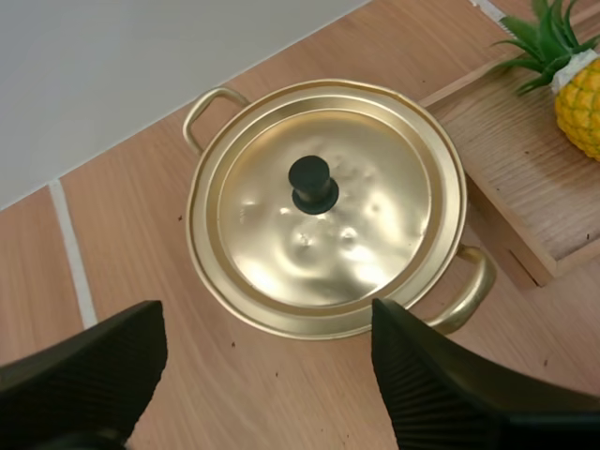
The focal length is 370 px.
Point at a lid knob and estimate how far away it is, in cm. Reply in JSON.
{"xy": [315, 192], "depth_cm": 19.8}
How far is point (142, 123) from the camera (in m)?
0.363
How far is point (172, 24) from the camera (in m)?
0.297
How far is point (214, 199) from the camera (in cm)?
23.8
